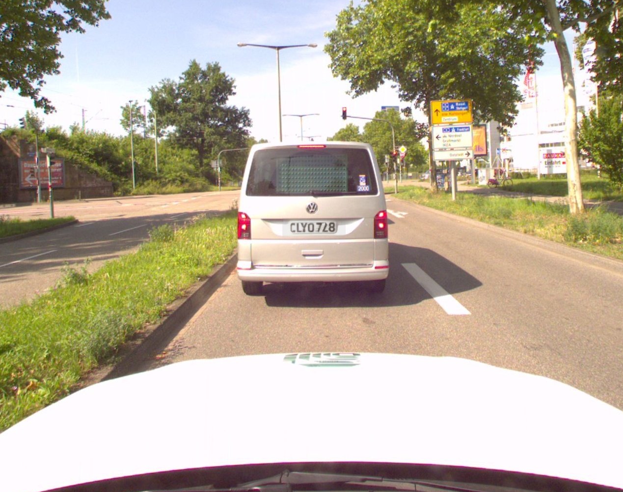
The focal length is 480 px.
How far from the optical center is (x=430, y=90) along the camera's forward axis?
2593 centimetres

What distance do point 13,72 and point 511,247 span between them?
19.5 meters

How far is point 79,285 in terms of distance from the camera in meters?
6.14

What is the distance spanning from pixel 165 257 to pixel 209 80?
74.9 m

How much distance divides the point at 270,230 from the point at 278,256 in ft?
1.02

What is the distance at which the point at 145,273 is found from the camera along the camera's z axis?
640cm

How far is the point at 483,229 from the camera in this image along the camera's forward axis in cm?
1300

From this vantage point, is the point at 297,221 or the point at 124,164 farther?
the point at 124,164

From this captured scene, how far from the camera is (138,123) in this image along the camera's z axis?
61.6 metres

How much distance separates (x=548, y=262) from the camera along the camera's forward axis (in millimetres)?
8241

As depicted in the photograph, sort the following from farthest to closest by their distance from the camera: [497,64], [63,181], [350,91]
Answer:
1. [63,181]
2. [350,91]
3. [497,64]

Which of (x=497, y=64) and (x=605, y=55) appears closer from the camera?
(x=605, y=55)

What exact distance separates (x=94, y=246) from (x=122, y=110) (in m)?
54.9

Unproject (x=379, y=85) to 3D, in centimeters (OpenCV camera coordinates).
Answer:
(417, -975, 2809)

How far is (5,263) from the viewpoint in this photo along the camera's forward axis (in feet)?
33.7

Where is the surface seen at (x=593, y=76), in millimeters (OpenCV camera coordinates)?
(9424, -5567, 15173)

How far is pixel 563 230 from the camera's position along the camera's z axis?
9.59 m

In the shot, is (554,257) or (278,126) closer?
(554,257)

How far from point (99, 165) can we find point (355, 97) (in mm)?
36345

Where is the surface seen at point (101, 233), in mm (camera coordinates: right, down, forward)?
(-6744, -428, 15406)

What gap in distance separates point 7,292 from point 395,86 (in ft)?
86.2

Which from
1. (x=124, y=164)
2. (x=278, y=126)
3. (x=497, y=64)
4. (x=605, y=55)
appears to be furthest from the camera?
(x=124, y=164)

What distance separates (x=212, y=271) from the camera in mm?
6944
